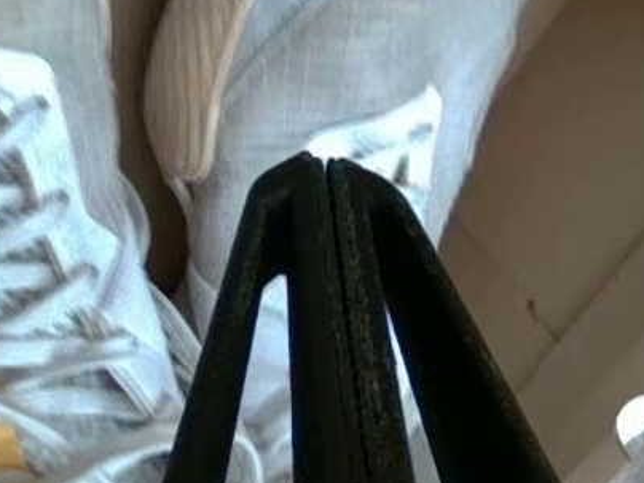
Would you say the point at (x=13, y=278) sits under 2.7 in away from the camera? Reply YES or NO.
NO
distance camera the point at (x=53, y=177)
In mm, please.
It's 164 mm away.
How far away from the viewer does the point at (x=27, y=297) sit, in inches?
About 6.7 in from the camera.
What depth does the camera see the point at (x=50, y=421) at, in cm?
Depth: 18.1 cm.
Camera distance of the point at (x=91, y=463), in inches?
Depth: 7.2 in.
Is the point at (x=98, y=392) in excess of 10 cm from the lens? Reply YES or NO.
YES
